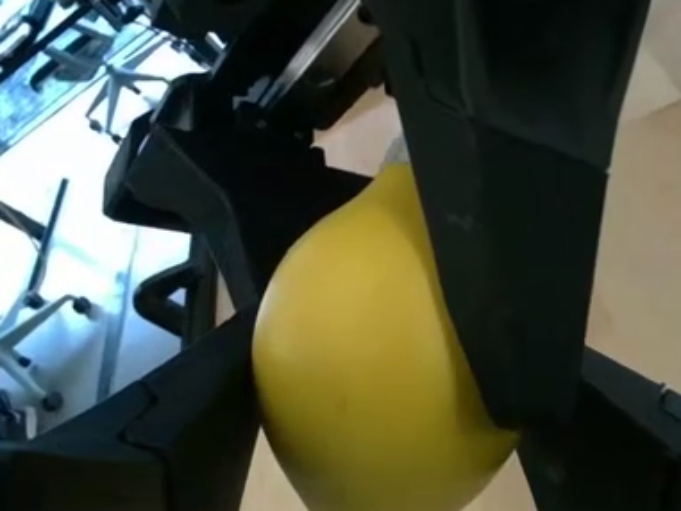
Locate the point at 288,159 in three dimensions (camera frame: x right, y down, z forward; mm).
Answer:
(-13, -24, 143)

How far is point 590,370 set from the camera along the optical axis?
80 mm

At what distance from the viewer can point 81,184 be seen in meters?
2.763

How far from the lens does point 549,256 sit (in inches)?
2.90

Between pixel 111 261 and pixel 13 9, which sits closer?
pixel 13 9

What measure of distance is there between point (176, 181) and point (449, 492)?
0.312ft

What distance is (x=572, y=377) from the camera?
7.4 centimetres

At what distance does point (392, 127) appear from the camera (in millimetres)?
495

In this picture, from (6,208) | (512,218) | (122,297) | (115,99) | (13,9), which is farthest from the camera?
(115,99)

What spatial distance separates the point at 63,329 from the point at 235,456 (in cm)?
238.8

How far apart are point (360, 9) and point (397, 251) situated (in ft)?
0.230

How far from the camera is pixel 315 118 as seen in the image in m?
0.150

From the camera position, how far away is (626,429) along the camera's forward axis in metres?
0.067

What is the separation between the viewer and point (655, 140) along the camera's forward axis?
1.170 feet

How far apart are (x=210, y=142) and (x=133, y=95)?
2838 millimetres

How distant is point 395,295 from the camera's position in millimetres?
77

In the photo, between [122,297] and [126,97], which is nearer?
[122,297]

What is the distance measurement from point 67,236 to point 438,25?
280.1 centimetres

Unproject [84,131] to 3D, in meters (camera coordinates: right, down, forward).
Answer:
(-1.360, -0.662, 3.027)

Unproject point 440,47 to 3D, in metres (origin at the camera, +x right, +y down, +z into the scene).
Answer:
(0.013, -0.027, 0.073)

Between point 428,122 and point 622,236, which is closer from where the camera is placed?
point 428,122

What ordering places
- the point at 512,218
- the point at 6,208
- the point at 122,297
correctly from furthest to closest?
the point at 6,208, the point at 122,297, the point at 512,218

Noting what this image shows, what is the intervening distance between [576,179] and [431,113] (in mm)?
21
